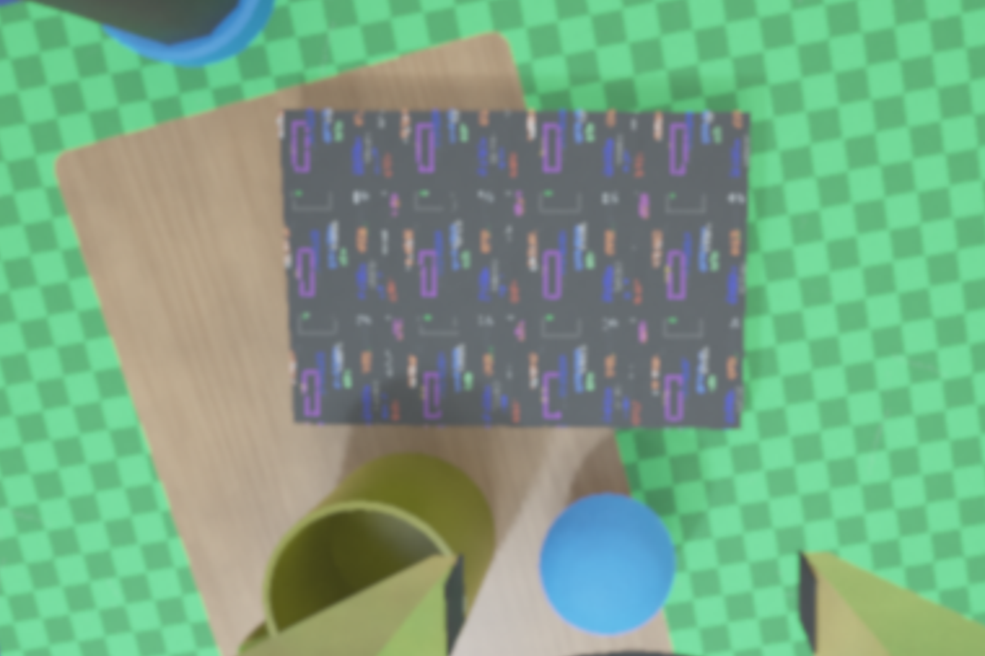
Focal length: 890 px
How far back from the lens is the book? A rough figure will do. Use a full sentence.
The book sits 43 centimetres from the camera.

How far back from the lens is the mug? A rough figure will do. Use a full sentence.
The mug sits 46 centimetres from the camera.

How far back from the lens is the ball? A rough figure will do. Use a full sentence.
The ball sits 40 centimetres from the camera.

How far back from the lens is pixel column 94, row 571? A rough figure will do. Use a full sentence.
Pixel column 94, row 571 sits 48 centimetres from the camera.

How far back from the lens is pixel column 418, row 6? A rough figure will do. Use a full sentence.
Pixel column 418, row 6 sits 43 centimetres from the camera.

